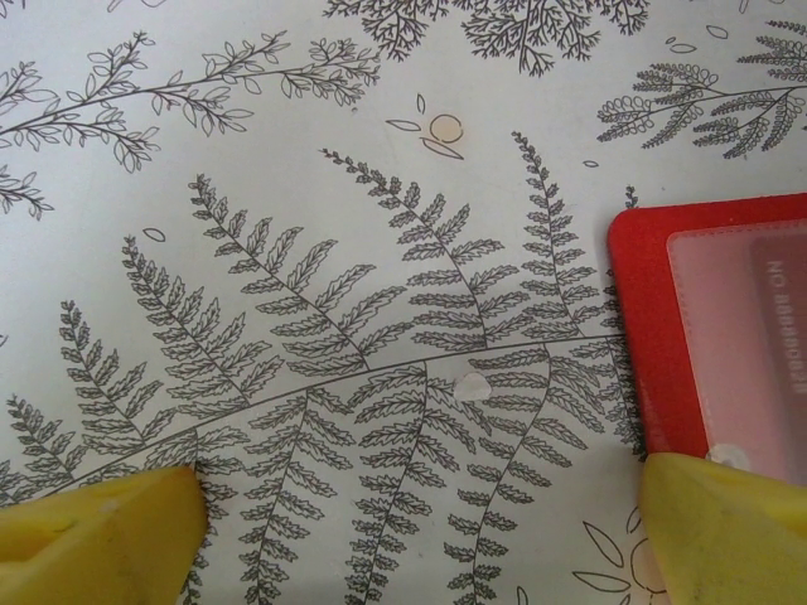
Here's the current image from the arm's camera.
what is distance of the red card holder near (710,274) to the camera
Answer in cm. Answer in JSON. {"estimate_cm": 10}
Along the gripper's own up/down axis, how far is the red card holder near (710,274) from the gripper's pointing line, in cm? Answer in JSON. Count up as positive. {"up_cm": 3}
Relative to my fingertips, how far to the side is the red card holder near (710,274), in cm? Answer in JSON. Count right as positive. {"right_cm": 6}
